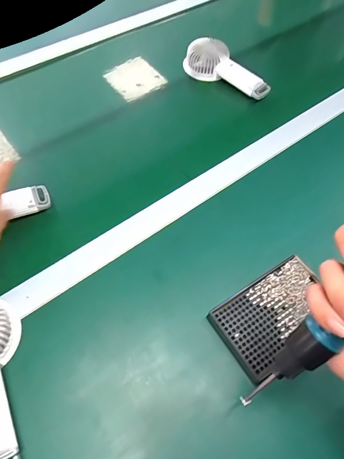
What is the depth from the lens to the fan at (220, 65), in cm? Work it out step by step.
Edge pixels: (184, 58), (271, 88)
Actual size parallel to the image plane: about 18.2 cm
Size in pixels = sqrt((271 - 184)^2 + (88 - 58)^2) = 92 px
Focal length: about 330 px
Depth = focal length * actual size / size in pixels = 330 * 18.2 / 92 = 65.3 cm
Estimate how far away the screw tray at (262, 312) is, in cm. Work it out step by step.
Edge pixels: (224, 344), (317, 278)
Actual size parallel to the image plane: about 13.6 cm
Size in pixels = sqrt((317 - 224)^2 + (344 - 278)^2) = 114 px
Depth = focal length * actual size / size in pixels = 330 * 13.6 / 114 = 39.4 cm
